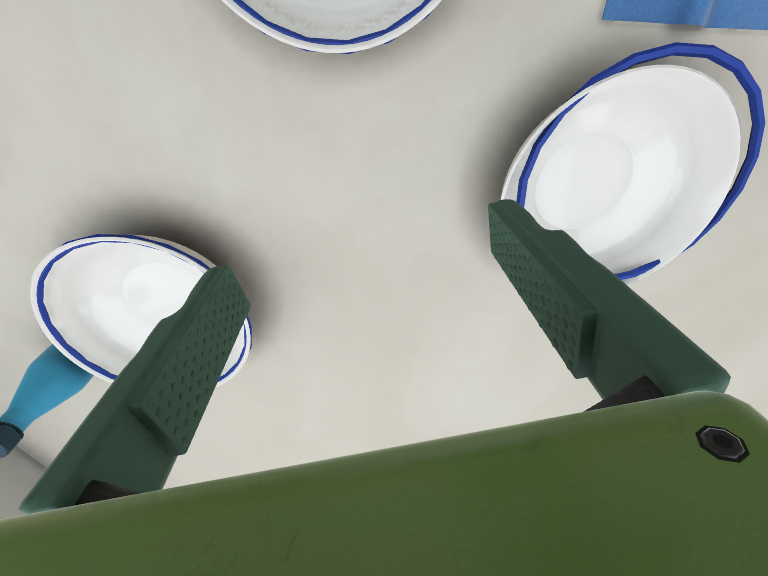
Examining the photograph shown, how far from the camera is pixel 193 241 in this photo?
0.38 metres

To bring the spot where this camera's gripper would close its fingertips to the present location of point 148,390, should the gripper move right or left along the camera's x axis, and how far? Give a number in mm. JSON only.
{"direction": "left", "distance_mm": 50}

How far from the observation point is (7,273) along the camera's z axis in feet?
1.26

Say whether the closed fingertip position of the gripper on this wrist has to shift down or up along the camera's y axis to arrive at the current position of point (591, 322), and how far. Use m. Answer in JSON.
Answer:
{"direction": "down", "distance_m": 0.020}

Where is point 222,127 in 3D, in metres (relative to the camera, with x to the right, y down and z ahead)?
(-0.144, -0.143, 0.317)

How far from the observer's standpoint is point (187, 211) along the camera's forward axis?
1.170ft

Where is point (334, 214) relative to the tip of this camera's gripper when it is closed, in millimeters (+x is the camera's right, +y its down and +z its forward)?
(-42, -64, 221)

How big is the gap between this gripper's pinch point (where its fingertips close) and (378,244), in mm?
245

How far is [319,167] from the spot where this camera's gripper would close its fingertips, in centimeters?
22.6

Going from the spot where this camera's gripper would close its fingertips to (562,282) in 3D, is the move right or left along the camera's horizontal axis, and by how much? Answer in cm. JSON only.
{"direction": "right", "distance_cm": 5.3}

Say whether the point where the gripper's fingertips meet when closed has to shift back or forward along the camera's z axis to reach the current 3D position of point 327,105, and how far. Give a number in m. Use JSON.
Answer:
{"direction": "forward", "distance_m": 0.166}

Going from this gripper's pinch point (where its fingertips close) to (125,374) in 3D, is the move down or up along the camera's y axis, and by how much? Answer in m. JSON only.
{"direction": "down", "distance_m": 0.035}

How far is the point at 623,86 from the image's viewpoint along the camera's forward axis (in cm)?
28.8

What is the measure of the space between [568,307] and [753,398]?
759 millimetres

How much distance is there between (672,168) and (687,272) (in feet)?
0.53

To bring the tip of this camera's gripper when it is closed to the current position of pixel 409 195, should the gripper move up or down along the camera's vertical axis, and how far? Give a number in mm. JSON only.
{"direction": "up", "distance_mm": 82}

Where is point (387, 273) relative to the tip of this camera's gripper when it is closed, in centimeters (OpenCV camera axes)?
(1.3, -0.5, 26.3)

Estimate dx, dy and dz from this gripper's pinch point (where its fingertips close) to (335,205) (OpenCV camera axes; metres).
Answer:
(-0.040, -0.072, 0.216)

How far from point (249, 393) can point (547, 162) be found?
1.549ft

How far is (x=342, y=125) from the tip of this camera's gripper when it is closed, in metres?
0.22
